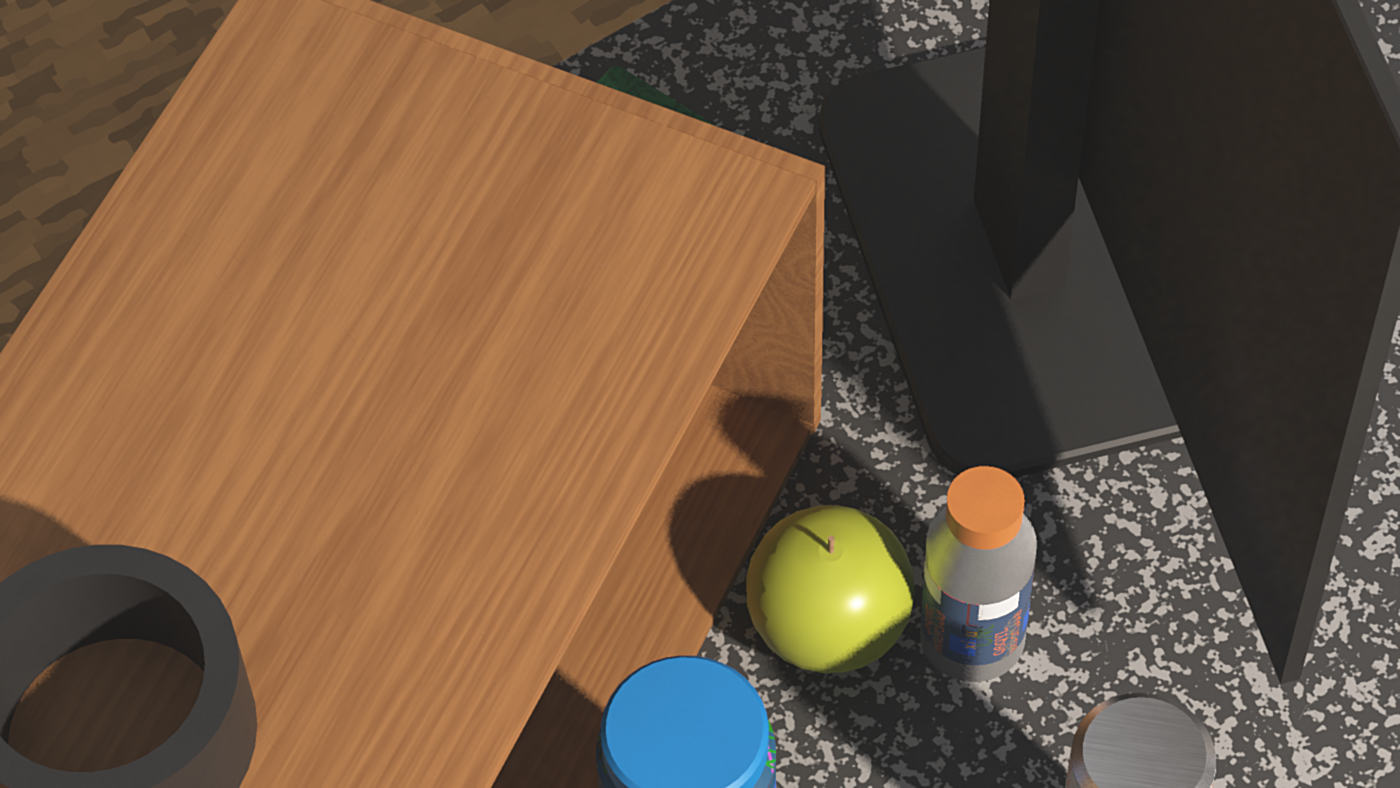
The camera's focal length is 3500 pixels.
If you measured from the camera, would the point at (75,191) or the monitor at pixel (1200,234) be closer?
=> the monitor at pixel (1200,234)
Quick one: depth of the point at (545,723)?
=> about 1.43 metres
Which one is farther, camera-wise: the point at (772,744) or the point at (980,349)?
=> the point at (980,349)
